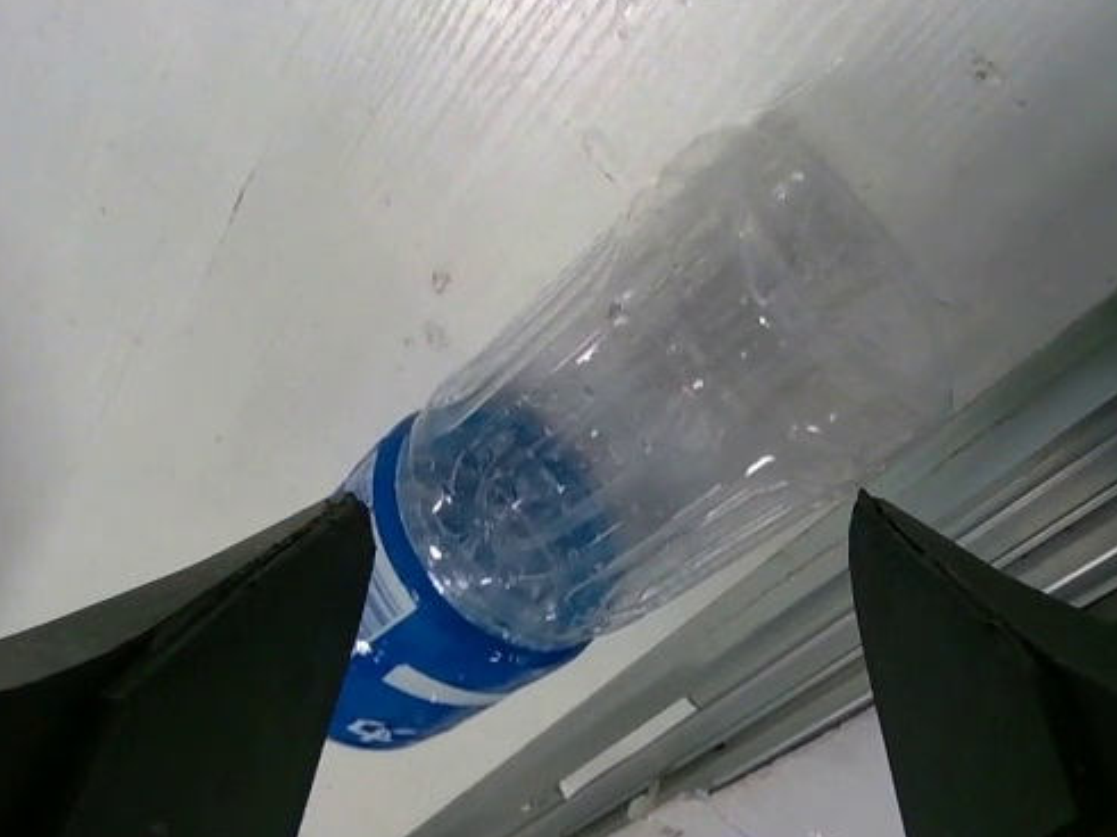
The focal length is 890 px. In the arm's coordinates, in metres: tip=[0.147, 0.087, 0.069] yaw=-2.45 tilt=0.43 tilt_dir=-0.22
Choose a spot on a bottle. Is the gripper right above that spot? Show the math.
Bottle: pixel (649, 431)
Where the gripper would land: (694, 359)
Error right in the picture ≈ -0.010 m
Error up in the picture ≈ -0.020 m
Picture right, in the arm's axes = (cos(yaw), sin(yaw)) = (cos(-2.45), sin(-2.45)) = (-0.770, -0.638)
Picture up, in the arm's axes = (-sin(yaw), cos(yaw)) = (0.638, -0.770)
Move = error right × picture right + error up × picture up = -0.010 × (-0.770, -0.638) + (-0.020) × (0.638, -0.770) = (-0.005, 0.022) m
New position = tip + move = (0.147, 0.087) + (-0.005, 0.022) = (0.142, 0.109) m
Distance to move = √((-0.005)² + 0.022²) = 0.023 m
Lined up (within 0.02 m)? 0.023 ≥ 0.02, so no
